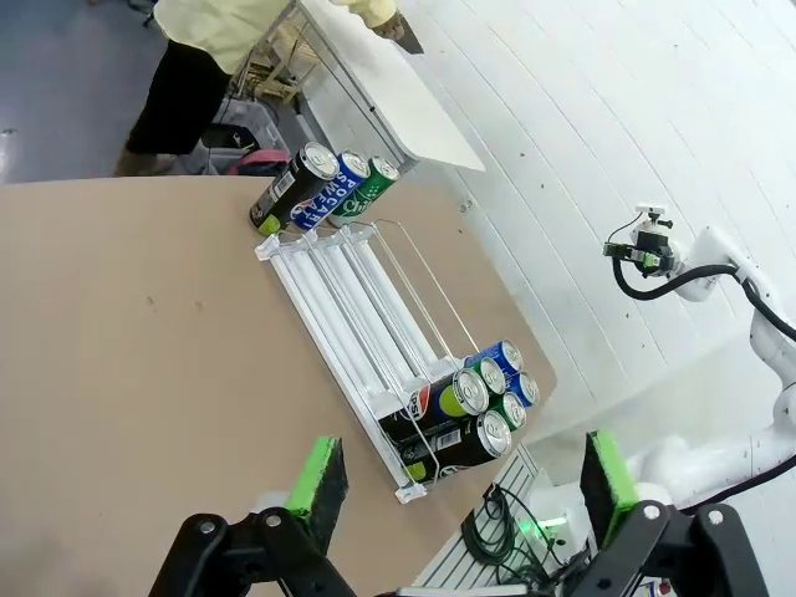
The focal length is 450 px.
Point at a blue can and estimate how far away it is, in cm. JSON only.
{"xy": [307, 214], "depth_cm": 61.5}
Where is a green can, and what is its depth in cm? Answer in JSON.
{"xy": [386, 174], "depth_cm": 64.8}
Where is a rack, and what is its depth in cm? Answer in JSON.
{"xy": [374, 347], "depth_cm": 63.5}
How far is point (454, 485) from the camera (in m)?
0.622
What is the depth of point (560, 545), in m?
0.899
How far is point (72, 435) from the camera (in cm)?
30.2
